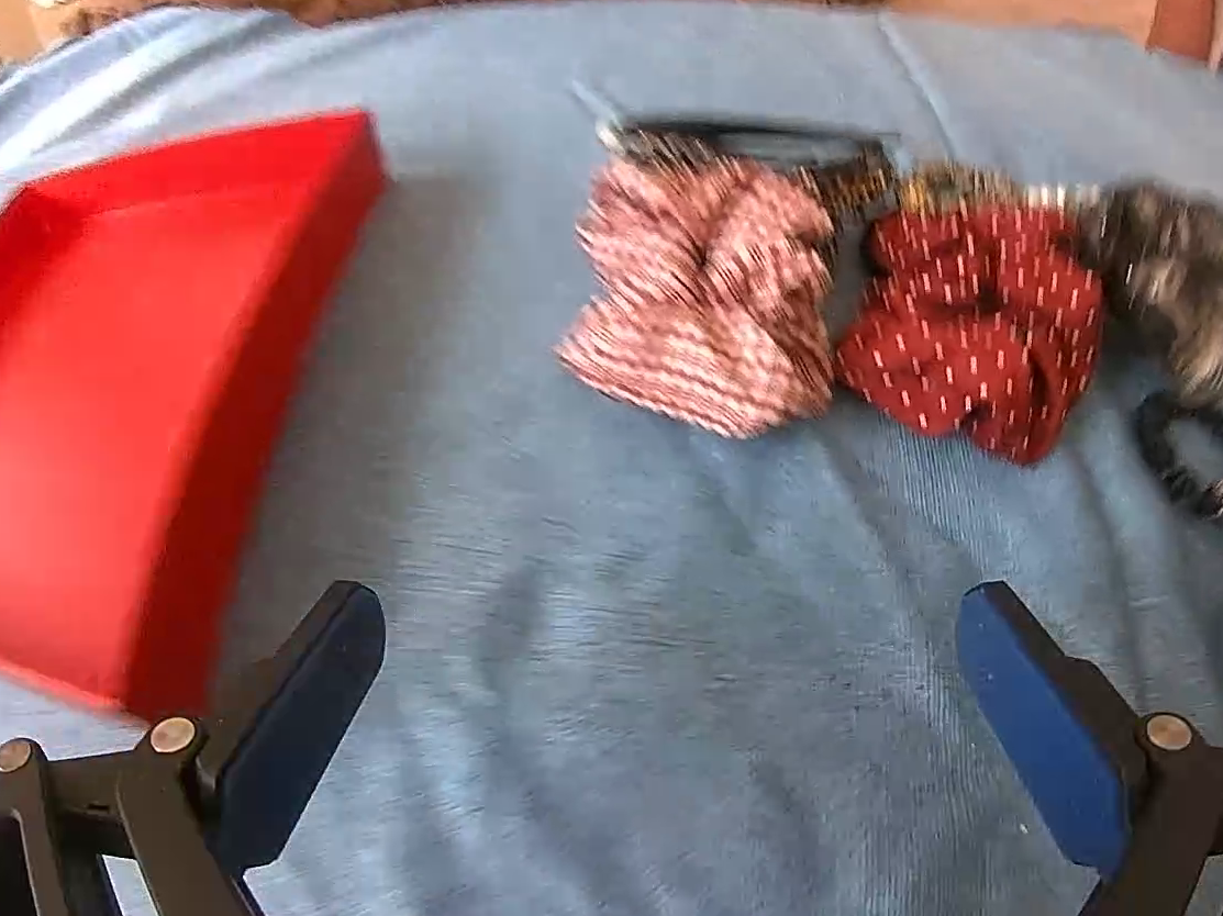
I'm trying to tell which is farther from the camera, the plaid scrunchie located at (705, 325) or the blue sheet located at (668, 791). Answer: plaid scrunchie
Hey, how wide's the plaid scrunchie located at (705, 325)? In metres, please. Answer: 0.065
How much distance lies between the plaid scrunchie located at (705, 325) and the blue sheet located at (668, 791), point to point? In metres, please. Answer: 0.113
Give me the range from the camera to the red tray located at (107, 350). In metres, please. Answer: 0.194
